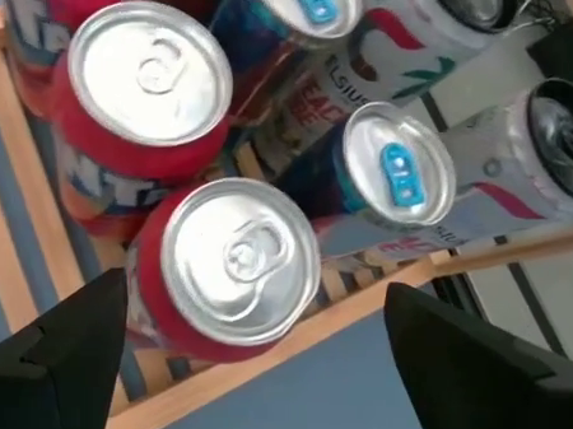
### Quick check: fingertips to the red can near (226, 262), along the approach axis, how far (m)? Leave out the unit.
0.02

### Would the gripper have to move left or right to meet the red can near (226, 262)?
left

